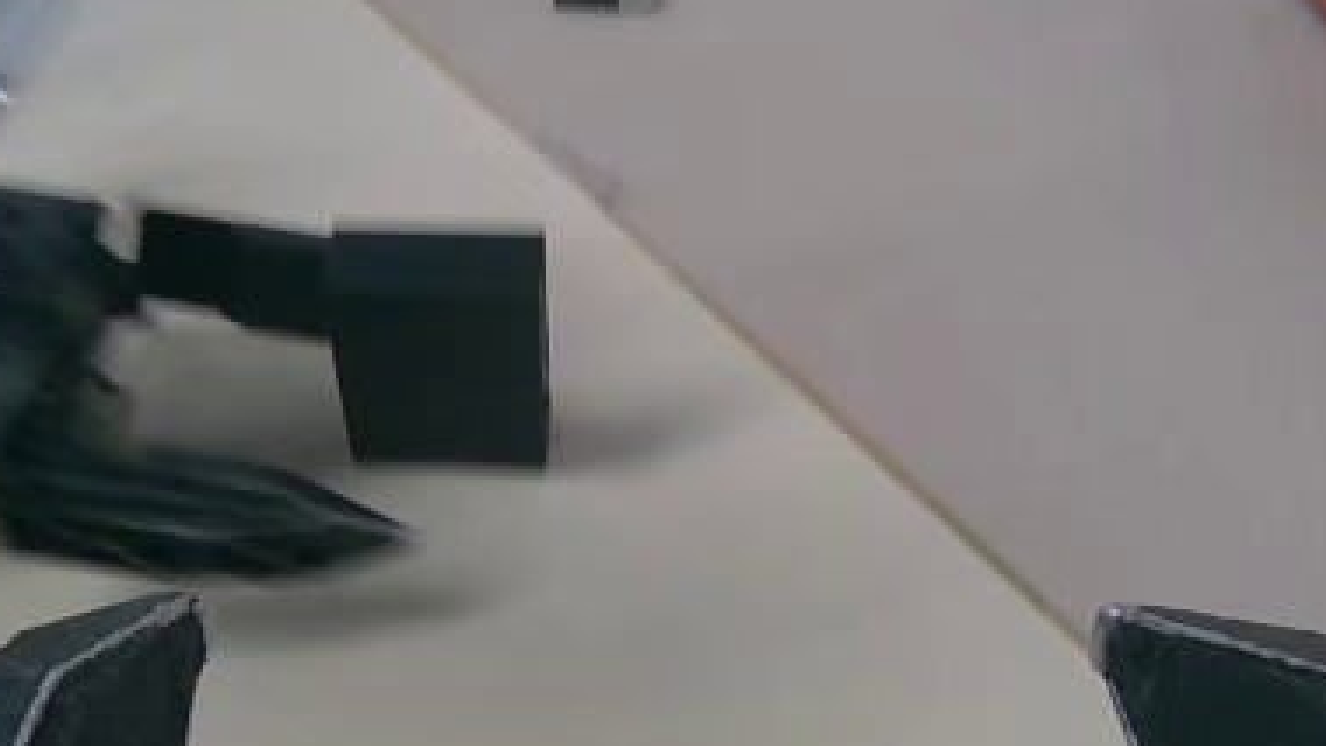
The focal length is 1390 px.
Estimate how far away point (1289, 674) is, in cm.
8.0
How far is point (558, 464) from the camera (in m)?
0.305
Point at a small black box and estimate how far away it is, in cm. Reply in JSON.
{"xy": [432, 313], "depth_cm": 27.0}
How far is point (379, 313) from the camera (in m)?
0.269
